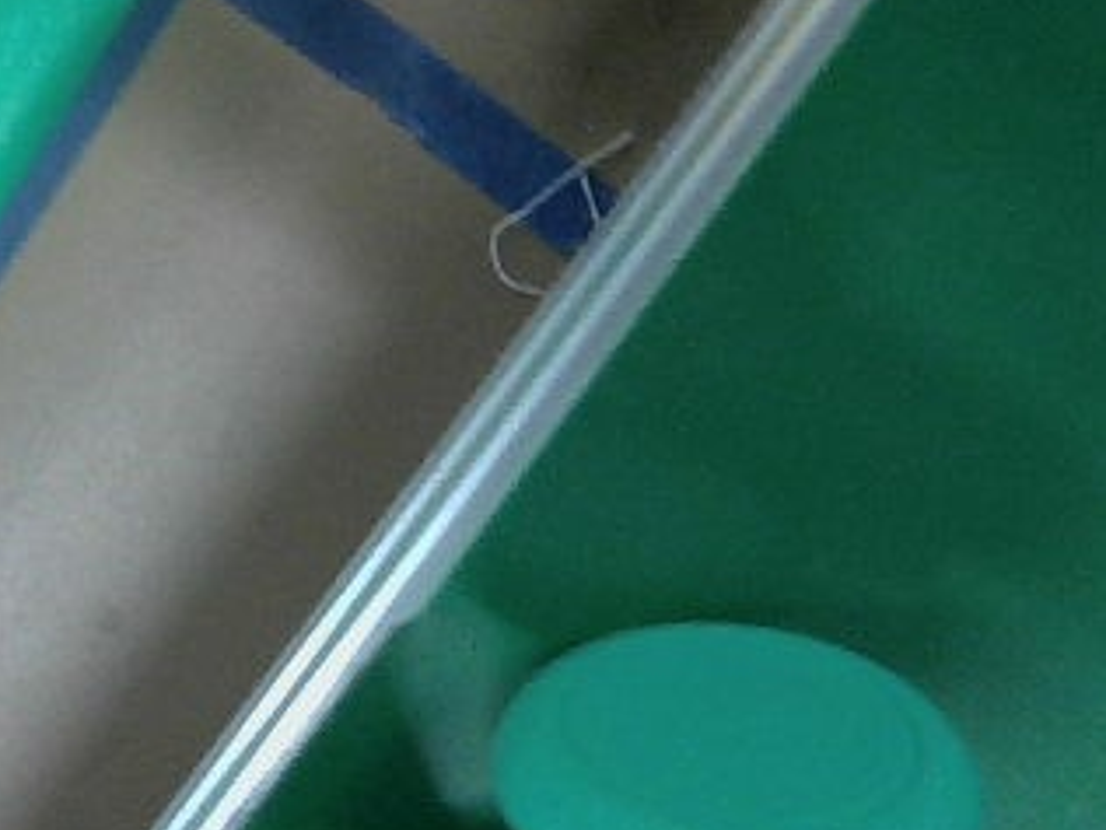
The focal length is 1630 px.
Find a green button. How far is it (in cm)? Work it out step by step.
Position in the image: (722, 779)
Edges: (498, 782), (974, 782)
Span in the image = 974 - 498 = 476 px
Actual span: about 3.9 cm
Distance = focal length * actual span / span in the image = 1630 * 3.9 / 476 = 13.4 cm
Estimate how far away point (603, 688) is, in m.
0.142
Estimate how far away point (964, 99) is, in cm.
14.0
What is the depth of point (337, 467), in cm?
21.5
